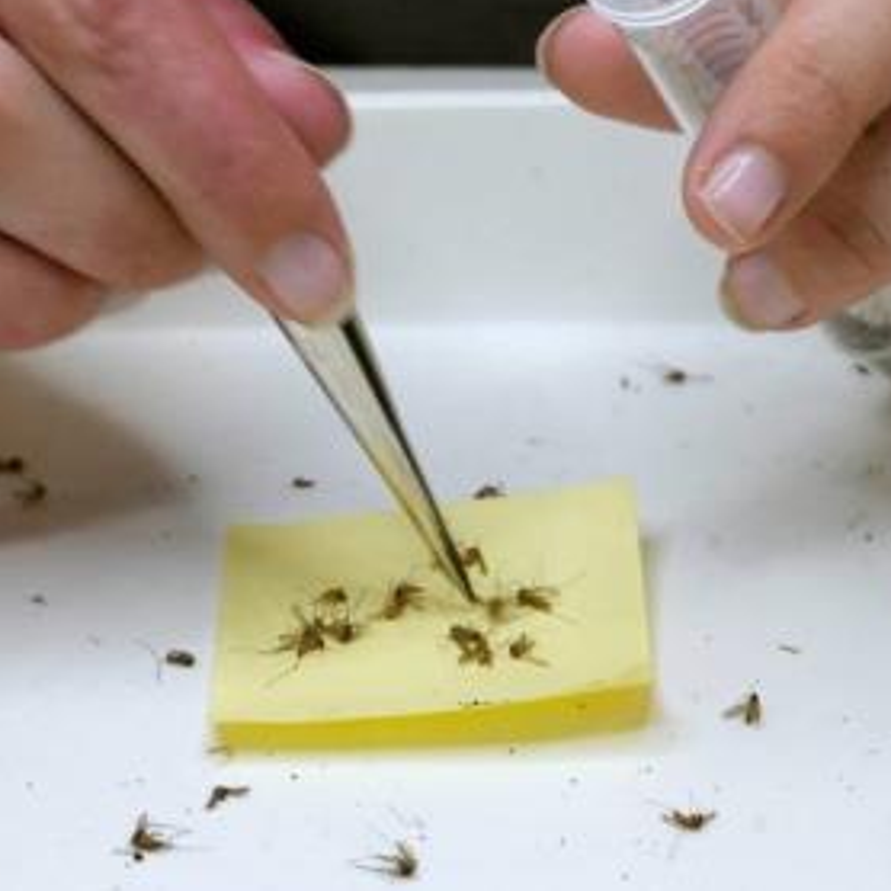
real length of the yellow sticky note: 51 mm
